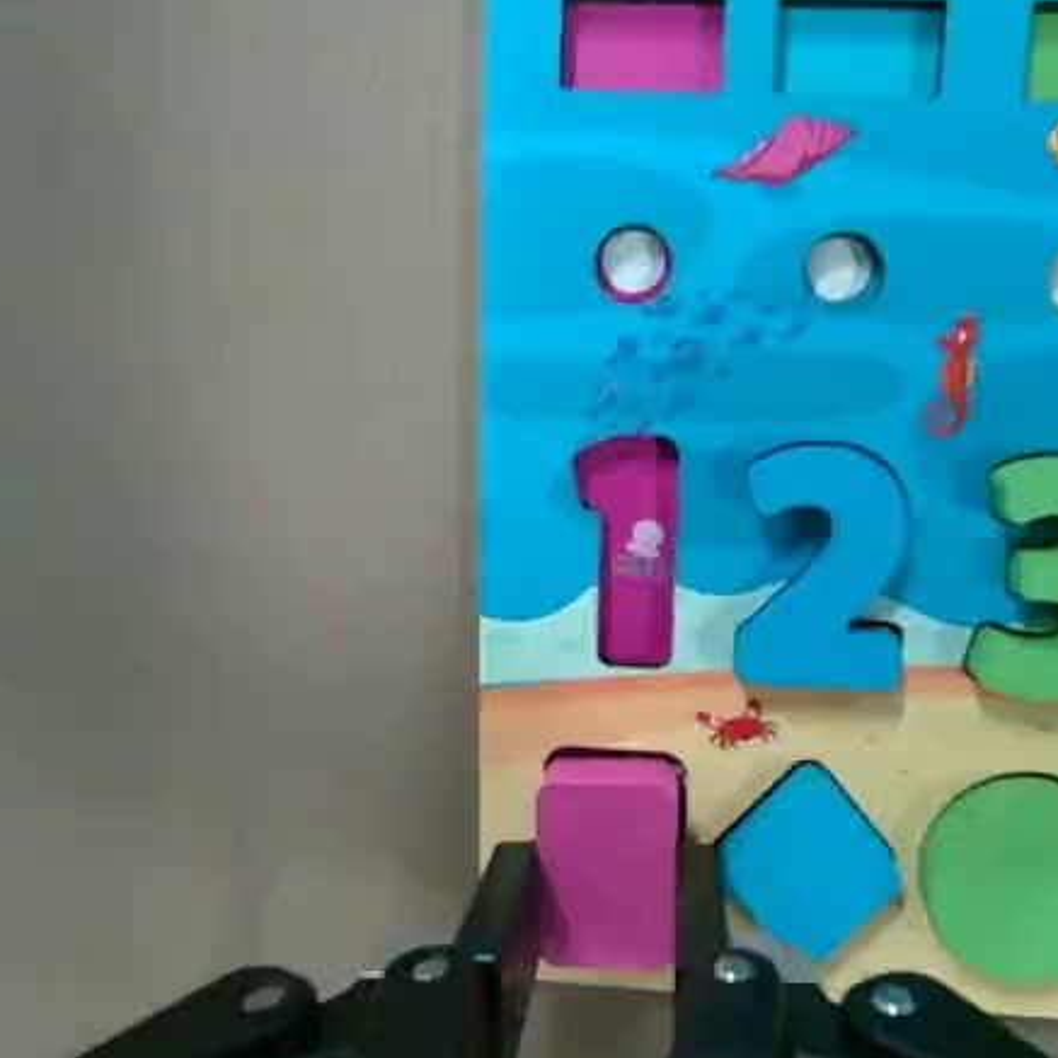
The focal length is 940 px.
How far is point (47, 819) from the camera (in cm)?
17.6
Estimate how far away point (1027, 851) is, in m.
0.156
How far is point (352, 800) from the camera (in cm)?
17.1
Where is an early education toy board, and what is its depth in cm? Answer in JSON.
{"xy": [955, 461], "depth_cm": 15.0}
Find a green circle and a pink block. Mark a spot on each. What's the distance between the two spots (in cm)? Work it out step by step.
Green circle: at (1025, 860), depth ≈ 15.7 cm
Pink block: at (611, 807), depth ≈ 14.8 cm
Offset across the image ≈ 7.0 cm
Depth offset = 15.7 - 14.8 = 0.9 cm
Distance = √(offset across the image² + depth offset²) = √(7.0² + 0.9²) = 7.1 cm
